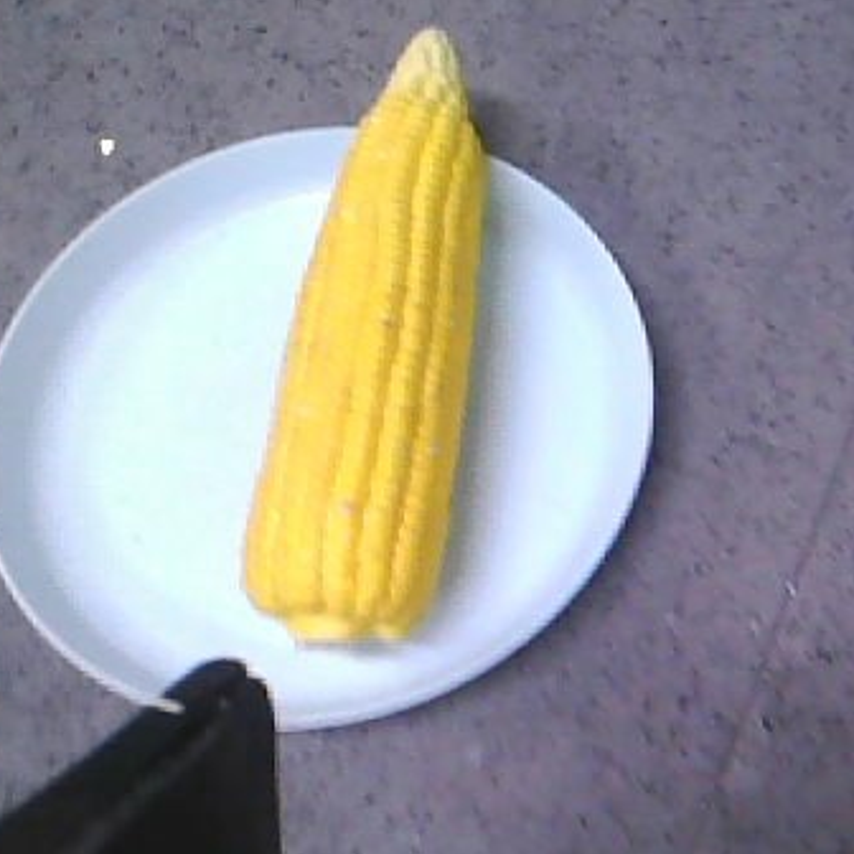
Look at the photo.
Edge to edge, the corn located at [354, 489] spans 5 centimetres.
